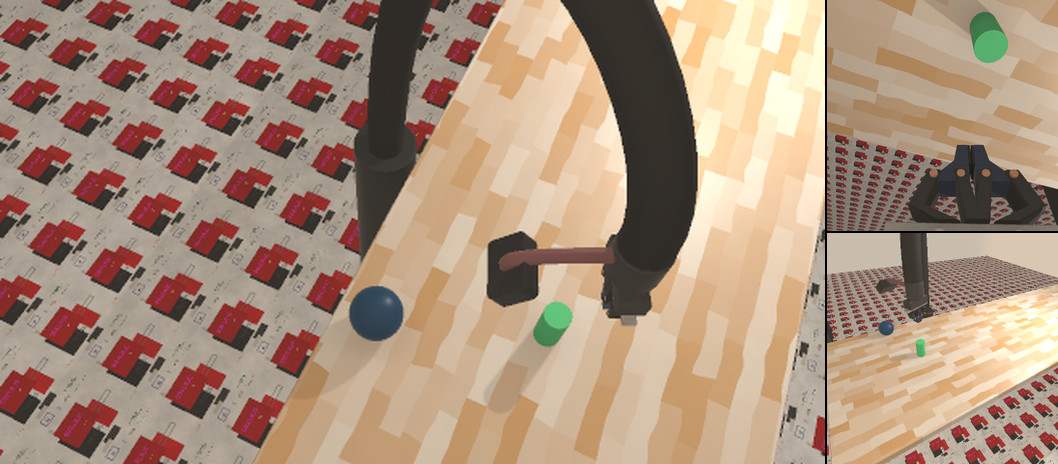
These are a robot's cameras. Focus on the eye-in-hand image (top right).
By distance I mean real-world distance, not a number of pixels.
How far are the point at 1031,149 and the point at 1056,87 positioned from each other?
0.520 feet

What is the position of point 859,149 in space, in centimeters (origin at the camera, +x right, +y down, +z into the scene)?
(-78.9, 32.4, 181.9)

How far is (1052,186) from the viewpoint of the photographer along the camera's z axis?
0.501 meters

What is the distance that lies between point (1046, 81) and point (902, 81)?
22.2 centimetres

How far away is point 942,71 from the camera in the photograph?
28.4 cm

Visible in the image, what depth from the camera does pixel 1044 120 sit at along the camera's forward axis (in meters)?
0.344

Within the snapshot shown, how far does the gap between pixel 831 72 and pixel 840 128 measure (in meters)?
0.128

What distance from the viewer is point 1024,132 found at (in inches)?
14.37

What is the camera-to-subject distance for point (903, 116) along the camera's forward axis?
34.9 centimetres

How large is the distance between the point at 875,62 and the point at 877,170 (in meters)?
1.994

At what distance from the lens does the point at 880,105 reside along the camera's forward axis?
33.3cm

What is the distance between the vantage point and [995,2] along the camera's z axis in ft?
0.724

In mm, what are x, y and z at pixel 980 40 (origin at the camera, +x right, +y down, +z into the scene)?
(38, -74, 187)

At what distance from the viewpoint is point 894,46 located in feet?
0.857

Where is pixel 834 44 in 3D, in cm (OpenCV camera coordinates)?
(-14.9, -9.8, 26.2)

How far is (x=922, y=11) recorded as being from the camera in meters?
0.230

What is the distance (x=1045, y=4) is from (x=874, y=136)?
1.163 feet
